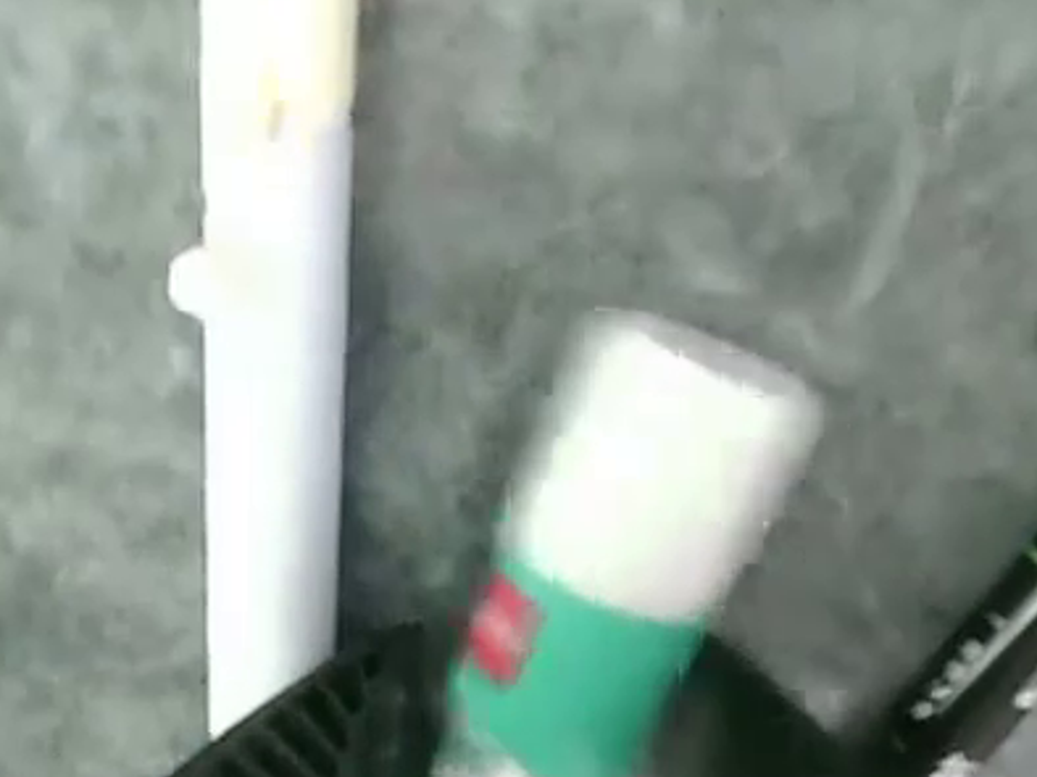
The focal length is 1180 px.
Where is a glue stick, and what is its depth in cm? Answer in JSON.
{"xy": [672, 446], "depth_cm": 10.5}
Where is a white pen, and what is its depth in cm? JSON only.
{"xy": [261, 280], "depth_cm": 10.6}
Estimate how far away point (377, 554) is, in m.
0.121
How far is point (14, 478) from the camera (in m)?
0.120
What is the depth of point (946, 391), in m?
0.113
